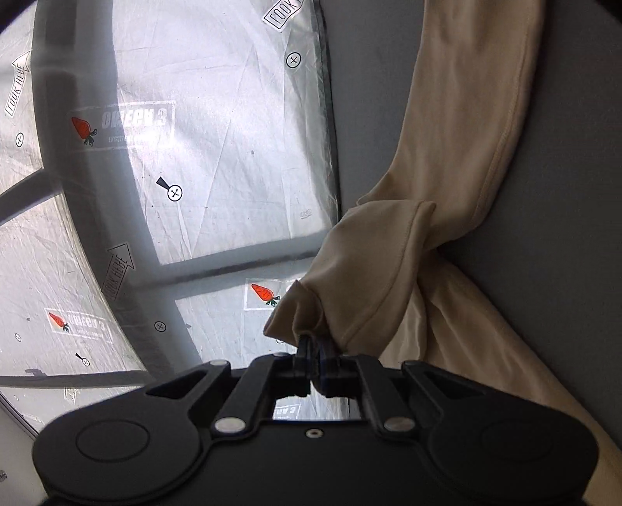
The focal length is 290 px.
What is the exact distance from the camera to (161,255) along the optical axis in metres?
0.488

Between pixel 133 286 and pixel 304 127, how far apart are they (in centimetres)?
44.7

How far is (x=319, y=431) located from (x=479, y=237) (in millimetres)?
169

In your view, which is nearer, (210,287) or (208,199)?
(208,199)

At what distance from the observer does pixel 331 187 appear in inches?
19.82

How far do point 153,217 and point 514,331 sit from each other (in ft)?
1.729

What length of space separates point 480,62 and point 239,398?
196 mm

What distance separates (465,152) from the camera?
0.158 metres

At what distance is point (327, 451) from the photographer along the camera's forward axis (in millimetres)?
49

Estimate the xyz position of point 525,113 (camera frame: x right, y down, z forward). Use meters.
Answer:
(0.106, -0.080, 0.104)

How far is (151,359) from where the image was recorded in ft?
1.985

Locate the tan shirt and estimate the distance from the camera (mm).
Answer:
[439, 183], 194 mm

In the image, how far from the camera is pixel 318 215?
53.5cm

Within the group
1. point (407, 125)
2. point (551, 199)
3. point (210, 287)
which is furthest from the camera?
point (210, 287)

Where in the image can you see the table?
(564, 195)

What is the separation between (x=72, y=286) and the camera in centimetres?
48.1

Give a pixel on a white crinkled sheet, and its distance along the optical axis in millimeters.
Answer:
[202, 136], 412 millimeters

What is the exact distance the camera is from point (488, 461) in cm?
3.9

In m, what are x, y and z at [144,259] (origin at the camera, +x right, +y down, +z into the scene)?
(-0.328, -0.020, 0.483)
